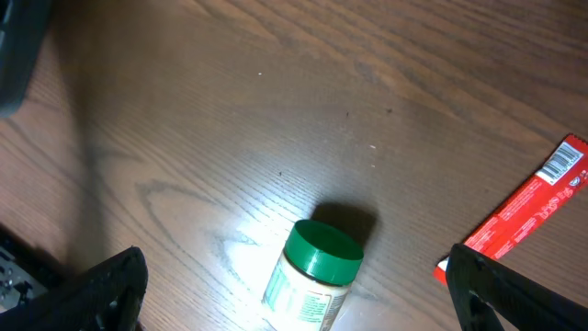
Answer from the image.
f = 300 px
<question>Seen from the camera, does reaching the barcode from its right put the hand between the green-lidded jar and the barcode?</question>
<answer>no</answer>
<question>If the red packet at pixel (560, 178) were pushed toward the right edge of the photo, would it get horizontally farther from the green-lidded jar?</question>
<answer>yes</answer>
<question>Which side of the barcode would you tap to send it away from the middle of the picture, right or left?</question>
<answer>left</answer>
